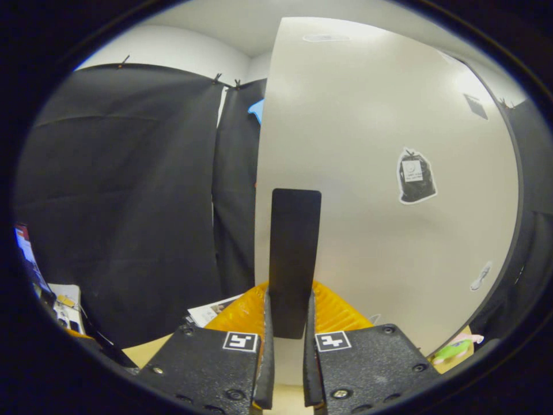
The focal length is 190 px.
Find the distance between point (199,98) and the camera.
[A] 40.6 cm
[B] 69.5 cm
B
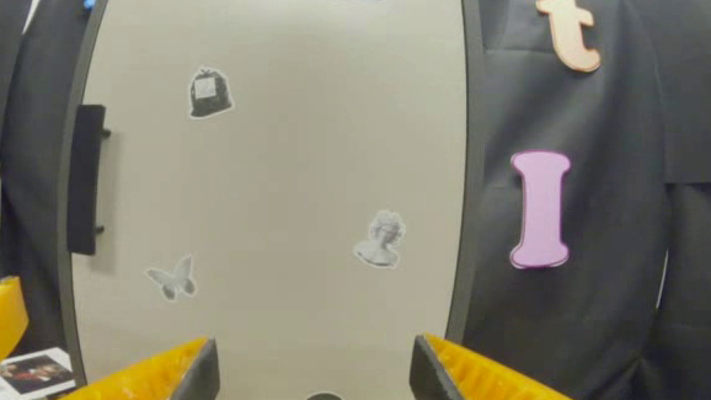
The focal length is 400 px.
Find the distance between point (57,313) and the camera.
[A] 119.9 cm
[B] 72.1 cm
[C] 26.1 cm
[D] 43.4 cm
B
